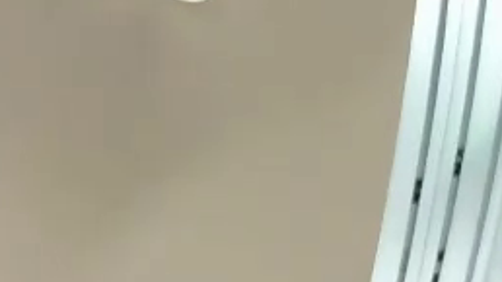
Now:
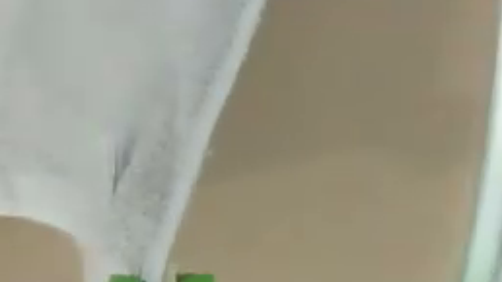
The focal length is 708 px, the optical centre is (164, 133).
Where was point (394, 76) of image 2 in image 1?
out of view
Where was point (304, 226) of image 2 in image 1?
[277, 7]
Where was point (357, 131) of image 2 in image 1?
out of view
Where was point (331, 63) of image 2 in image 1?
out of view
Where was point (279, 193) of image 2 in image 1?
out of view
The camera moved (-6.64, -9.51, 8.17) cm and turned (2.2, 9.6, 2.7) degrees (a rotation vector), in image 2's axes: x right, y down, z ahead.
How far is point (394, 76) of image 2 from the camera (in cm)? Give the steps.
In image 1: out of view, so can't triangulate
Estimated depth ≈ 28.4 cm
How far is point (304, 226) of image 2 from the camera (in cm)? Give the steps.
In image 1: (277, 7)
Lens distortion: small
With the camera's turn undone = (277, 7) rotated by (-2.2, -9.6, -2.7) degrees = (152, 34)
Parallax in y = 34 - 226 = -192 px
Pixels from centre = 34 - 133 = -99 px
Depth = (focal length * move down - pixels from centre * move ahead) / parallax = (708 * (-9.51) - (-99) * 8.17) / (-192) = (-6733.08 - (-808.83)) / (-192) = -5924.25 / (-192) = 30.9 cm
